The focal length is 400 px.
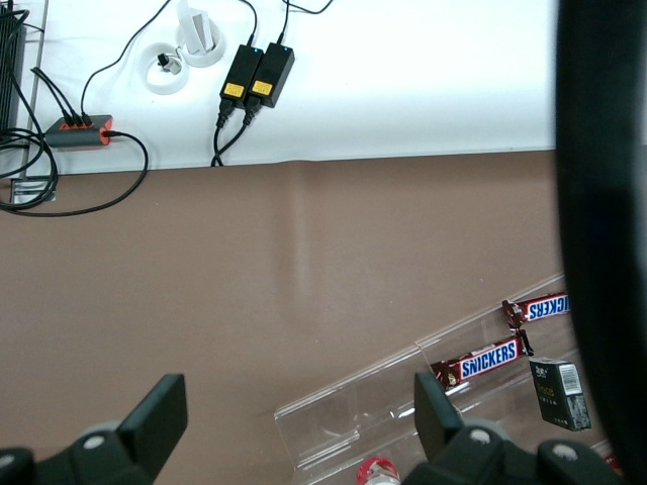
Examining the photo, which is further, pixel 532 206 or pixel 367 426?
pixel 532 206

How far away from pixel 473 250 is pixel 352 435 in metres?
0.32

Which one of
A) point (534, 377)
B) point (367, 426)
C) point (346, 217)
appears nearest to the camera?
point (534, 377)

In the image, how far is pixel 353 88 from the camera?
660 millimetres

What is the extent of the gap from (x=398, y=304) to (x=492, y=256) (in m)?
0.16

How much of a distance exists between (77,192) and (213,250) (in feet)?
0.83

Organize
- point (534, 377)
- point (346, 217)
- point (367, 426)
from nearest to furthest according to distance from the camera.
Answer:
1. point (534, 377)
2. point (367, 426)
3. point (346, 217)

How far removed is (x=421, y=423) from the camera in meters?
0.13

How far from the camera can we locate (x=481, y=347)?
0.56 metres

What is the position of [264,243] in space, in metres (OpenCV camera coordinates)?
(-0.100, 0.005, 0.616)

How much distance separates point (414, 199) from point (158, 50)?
490 mm

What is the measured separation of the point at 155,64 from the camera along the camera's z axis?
662 millimetres

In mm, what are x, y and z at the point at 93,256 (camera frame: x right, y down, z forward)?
(-360, 25, 615)

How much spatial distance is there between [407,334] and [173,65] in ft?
1.86

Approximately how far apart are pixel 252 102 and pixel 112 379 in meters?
0.45

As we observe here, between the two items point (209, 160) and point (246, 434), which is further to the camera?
point (209, 160)

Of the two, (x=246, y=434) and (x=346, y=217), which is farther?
(x=346, y=217)

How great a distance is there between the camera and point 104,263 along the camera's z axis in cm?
61.0

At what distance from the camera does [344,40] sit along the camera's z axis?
2.256 feet

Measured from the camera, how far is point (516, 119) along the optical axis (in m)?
0.66

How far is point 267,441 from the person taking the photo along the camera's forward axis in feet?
1.80

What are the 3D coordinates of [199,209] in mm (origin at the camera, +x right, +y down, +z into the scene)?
(-206, -47, 635)

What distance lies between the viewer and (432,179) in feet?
2.17
